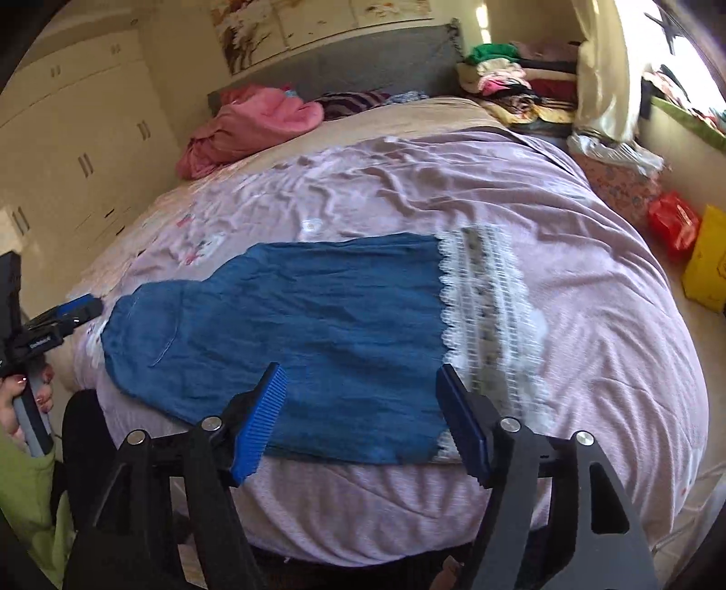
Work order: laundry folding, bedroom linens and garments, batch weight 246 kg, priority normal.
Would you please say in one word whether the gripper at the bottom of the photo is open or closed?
Open
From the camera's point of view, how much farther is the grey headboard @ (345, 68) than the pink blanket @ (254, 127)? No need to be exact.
Around 402 millimetres
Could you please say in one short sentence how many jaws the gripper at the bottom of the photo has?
The gripper at the bottom has two jaws.
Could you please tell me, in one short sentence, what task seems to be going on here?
Someone seems to be folding or laying out a blue garment with lace trim on a bed.
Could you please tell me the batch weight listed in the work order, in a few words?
246 kg
